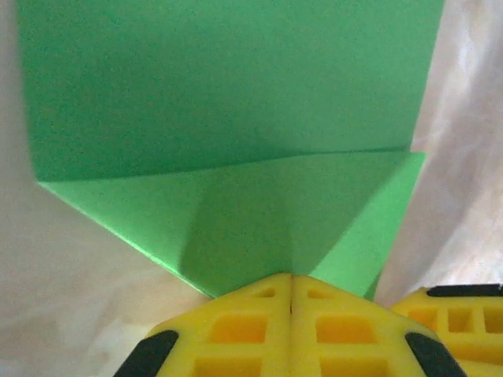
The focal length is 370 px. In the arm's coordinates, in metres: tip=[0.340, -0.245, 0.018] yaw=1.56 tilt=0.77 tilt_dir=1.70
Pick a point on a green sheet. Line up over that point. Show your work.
Green sheet: pixel (184, 57)
Spot straight below the gripper: (283, 287)
Offset right in the image ≈ -0.023 m
Offset up in the image ≈ 0.060 m
Image right, in the arm's axes = (cos(yaw), sin(yaw)) = (cos(1.56), sin(1.56)) = (0.011, 1.000)
Image up, in the arm's axes = (-sin(yaw), cos(yaw)) = (-1.000, 0.011)
Move = offset right * image right + offset up * image up = -0.023 * (0.011, 1.000) + 0.060 * (-1.000, 0.011) = (-0.060, -0.022) m
Target = tip + move = (0.340, -0.245) + (-0.060, -0.022) = (0.280, -0.267) m
Distance to move = sqrt((-0.060)^2 + (-0.022)^2) = 0.064 m
Lined up already (within 0.02 m)? 0.064 >= 0.02, so no
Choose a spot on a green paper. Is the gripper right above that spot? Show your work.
Green paper: pixel (320, 217)
Spot straight below the gripper: (283, 287)
Offset right in the image ≈ 0.011 m
Offset up in the image ≈ 0.018 m
Image right, in the arm's axes = (cos(yaw), sin(yaw)) = (cos(1.56), sin(1.56)) = (0.011, 1.000)
Image up, in the arm's axes = (-sin(yaw), cos(yaw)) = (-1.000, 0.011)
Move = offset right * image right + offset up * image up = 0.011 * (0.011, 1.000) + 0.018 * (-1.000, 0.011) = (-0.018, 0.011) m
Target = tip + move = (0.340, -0.245) + (-0.018, 0.011) = (0.322, -0.234) m
Distance to move = sqrt((-0.018)^2 + 0.011^2) = 0.021 m
Lined up (within 0.02 m)? 0.021 >= 0.02, so no
